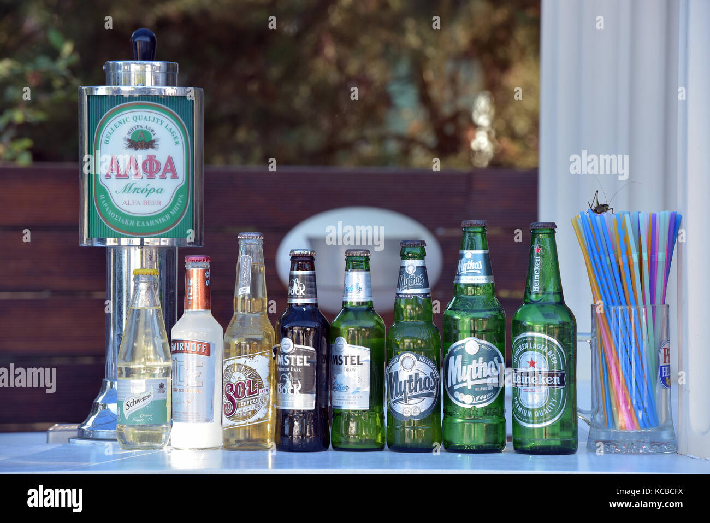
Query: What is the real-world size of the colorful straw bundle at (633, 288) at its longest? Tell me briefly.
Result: About 0.25 m.
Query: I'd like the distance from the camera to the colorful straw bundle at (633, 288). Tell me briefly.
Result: Looks like 1.45 m.
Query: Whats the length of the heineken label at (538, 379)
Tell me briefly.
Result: About 0.11 m.
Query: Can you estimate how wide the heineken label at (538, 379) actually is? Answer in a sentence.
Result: My estimate is 0.07 m.
